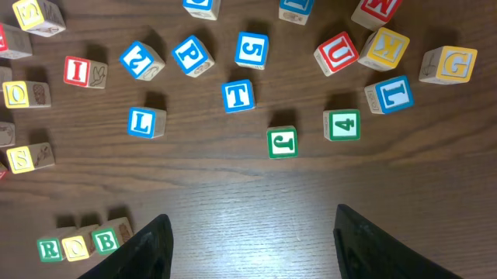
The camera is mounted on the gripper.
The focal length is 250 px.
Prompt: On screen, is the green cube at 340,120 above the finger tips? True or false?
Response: true

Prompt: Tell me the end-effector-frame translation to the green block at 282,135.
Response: right: 0.036 meters, down: 0.033 meters, forward: 0.164 meters

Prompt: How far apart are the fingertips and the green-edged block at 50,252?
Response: 0.338 meters

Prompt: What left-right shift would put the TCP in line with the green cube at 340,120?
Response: right: 0.093 meters

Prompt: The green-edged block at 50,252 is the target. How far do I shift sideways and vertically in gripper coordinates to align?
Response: left: 0.241 meters, down: 0.185 meters

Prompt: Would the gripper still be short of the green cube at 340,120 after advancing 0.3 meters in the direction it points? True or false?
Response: false

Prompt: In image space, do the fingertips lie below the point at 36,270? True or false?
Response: false

